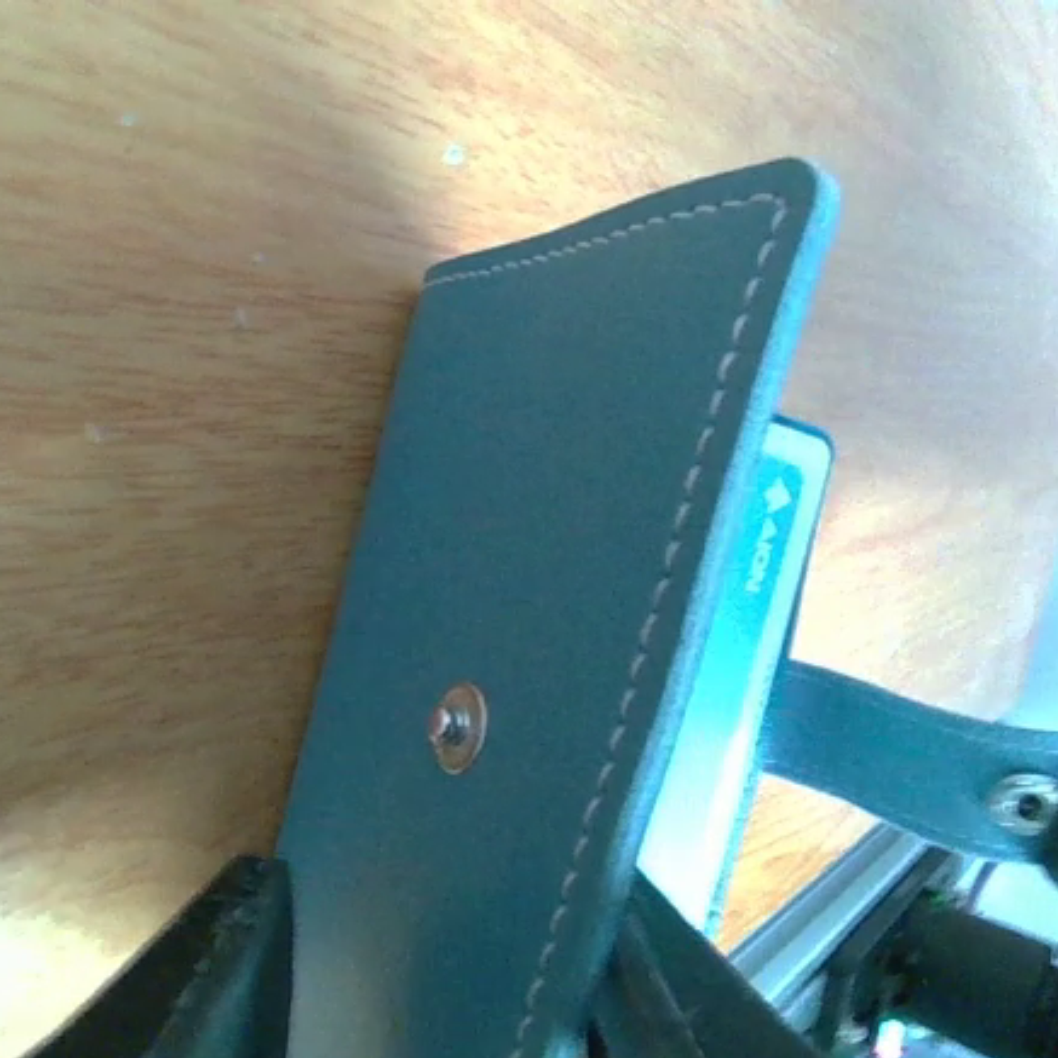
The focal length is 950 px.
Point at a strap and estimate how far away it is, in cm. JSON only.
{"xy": [913, 763], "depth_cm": 13.9}
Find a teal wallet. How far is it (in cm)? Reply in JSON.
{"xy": [591, 374], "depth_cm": 9.5}
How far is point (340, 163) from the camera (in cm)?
12.0
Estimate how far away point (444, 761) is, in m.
0.10
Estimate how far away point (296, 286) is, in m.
0.12
